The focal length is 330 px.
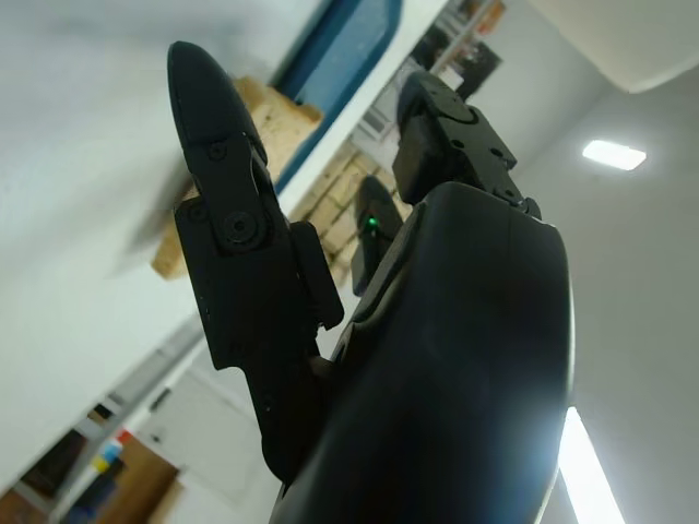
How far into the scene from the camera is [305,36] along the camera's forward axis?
21.4 centimetres

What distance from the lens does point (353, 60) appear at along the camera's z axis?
32.2 cm

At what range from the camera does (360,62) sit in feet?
1.132

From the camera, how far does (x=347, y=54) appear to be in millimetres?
298

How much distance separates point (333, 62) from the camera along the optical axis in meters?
0.285

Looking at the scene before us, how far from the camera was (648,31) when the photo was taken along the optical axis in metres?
0.164

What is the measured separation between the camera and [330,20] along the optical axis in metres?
0.208

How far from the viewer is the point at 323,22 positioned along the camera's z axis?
0.212 meters
